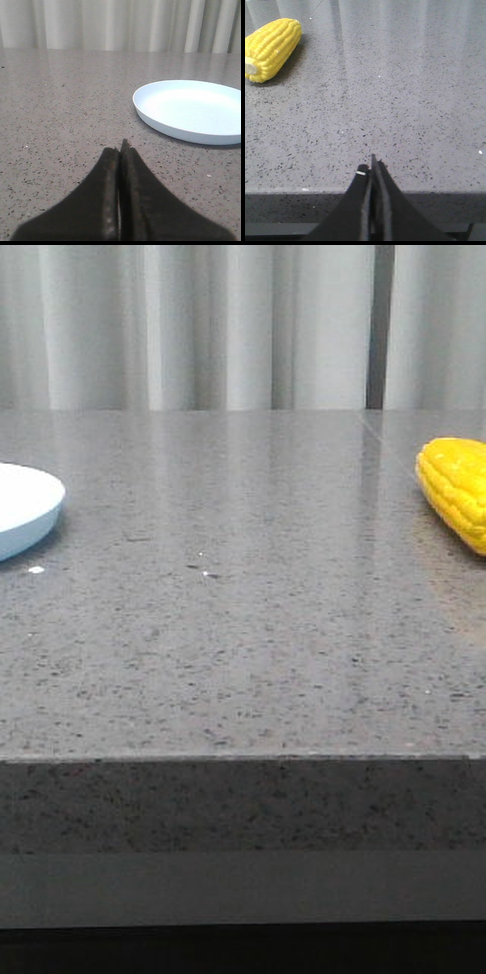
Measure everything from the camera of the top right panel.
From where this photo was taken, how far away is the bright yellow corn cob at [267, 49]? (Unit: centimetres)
Looks like 27.5 cm.
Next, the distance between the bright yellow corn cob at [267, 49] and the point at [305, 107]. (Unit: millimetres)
Close to 85 mm.
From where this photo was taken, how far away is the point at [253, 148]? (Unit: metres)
The camera is 0.204 m from the point at [253, 148].
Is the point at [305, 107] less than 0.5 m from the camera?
Yes
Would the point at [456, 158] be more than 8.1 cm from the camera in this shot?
Yes
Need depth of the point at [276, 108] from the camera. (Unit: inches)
About 9.8 in.
